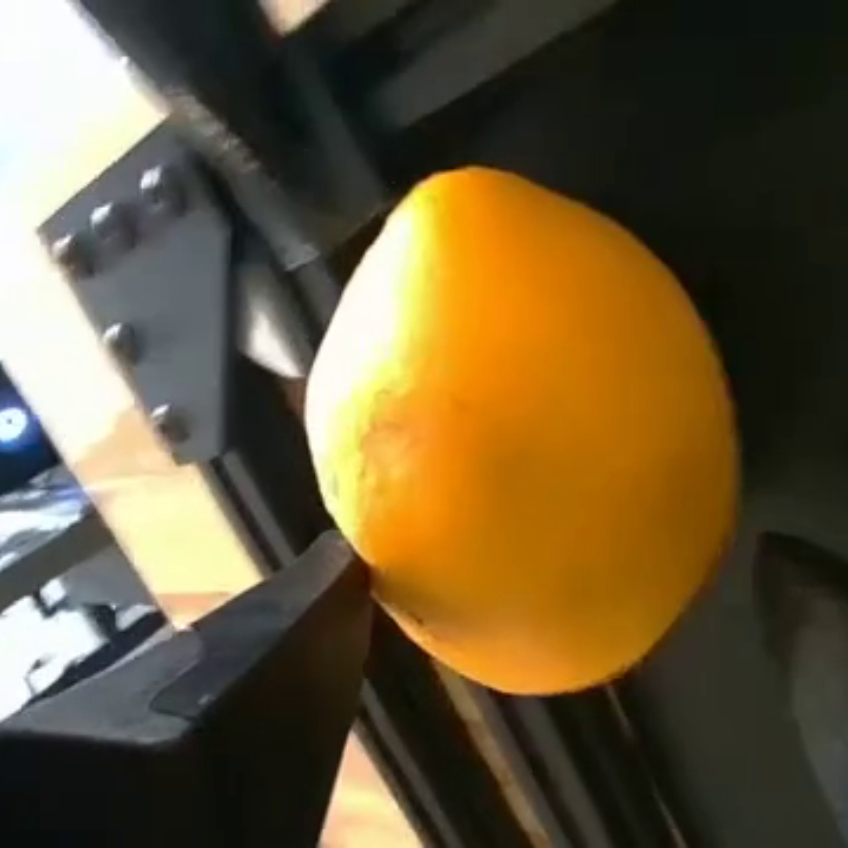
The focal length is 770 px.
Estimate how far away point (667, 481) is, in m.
0.09
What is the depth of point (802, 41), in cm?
8.1
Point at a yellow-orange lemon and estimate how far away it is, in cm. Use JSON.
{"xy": [524, 425], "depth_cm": 8.2}
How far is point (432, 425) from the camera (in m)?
0.08
